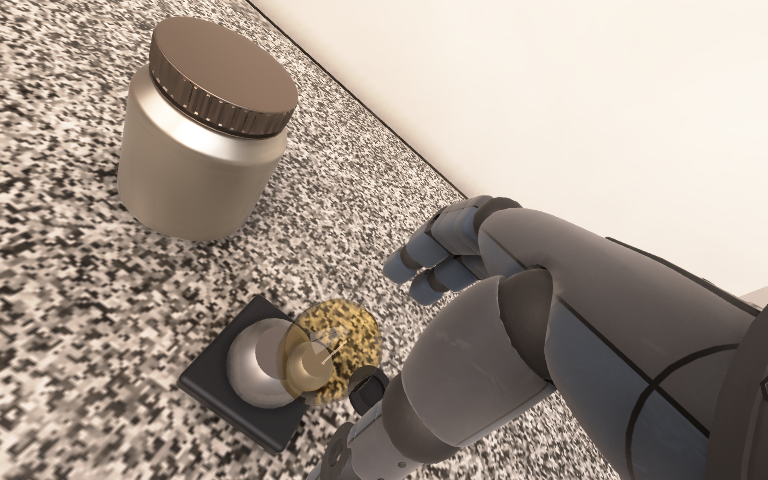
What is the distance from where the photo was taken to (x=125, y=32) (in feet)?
1.19

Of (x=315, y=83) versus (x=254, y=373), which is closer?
(x=254, y=373)

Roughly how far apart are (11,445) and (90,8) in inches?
16.13

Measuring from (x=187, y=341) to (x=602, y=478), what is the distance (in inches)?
18.66

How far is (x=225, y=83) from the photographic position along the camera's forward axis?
0.20m

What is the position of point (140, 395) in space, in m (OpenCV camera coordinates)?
(-0.142, 0.091, 0.198)

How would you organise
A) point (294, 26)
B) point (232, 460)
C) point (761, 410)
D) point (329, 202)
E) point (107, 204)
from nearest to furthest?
point (761, 410)
point (232, 460)
point (107, 204)
point (329, 202)
point (294, 26)

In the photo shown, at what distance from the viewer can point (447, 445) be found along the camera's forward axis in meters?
0.08

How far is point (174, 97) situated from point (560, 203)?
1.907ft

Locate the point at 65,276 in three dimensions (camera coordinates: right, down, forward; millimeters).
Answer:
(-197, 23, 209)

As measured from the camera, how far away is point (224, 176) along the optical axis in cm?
22.1

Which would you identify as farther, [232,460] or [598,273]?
[232,460]

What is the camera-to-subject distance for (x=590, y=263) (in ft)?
0.20

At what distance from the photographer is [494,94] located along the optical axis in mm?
532

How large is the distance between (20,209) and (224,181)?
0.13 meters

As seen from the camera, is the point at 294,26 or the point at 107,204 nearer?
the point at 107,204

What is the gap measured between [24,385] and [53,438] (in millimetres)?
32

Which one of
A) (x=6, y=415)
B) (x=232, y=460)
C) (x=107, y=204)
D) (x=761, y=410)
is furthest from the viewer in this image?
(x=107, y=204)

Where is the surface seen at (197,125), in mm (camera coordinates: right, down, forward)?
(-110, -68, 200)

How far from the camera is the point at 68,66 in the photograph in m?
0.30

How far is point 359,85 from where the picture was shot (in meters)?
0.59

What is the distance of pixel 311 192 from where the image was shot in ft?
1.27

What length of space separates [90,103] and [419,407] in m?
0.37
